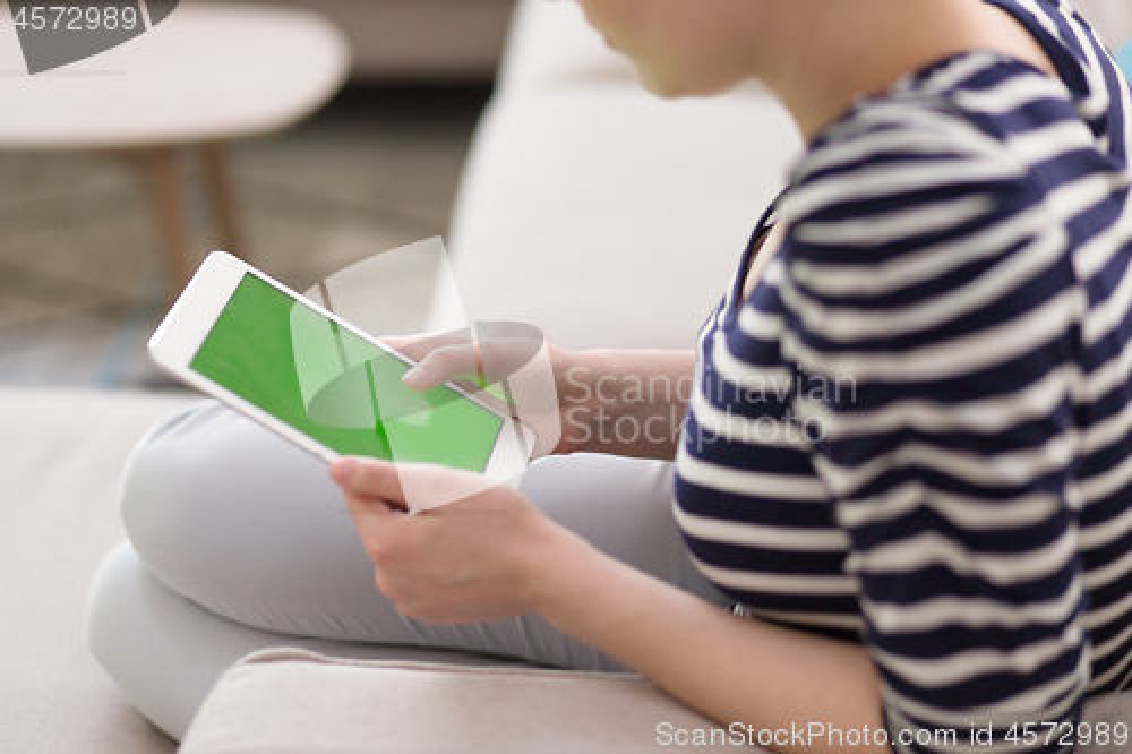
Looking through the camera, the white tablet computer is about 740 millimetres away.
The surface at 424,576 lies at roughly 667 millimetres from the camera.
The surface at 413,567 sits 665 millimetres from the camera.
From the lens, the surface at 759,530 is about 641 millimetres away.
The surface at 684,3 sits 601 millimetres from the camera.
